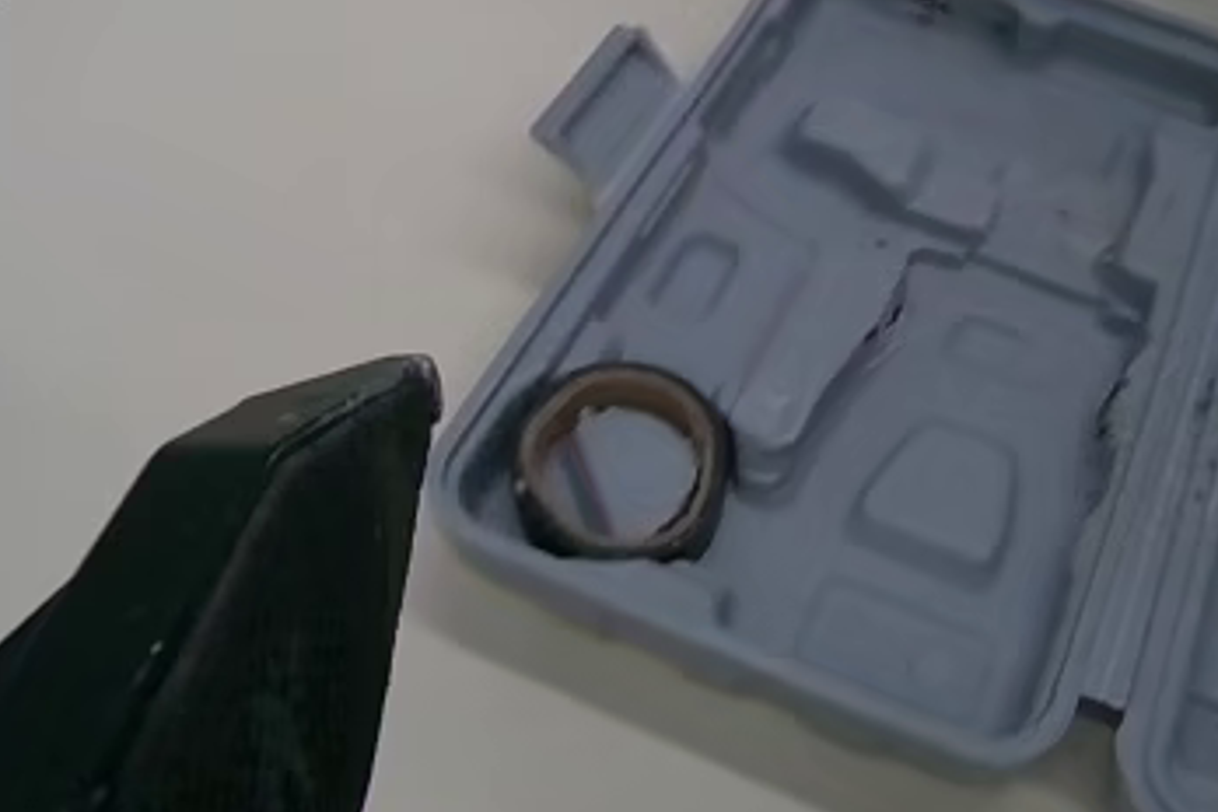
If only the right half of the picture were blacked out, would the tool case at column 1048, row 316 be mostly blacked out too? Yes.
To get the tool case at column 1048, row 316 out of the picture by the longest sideways route, do I slide it left or right? Left.
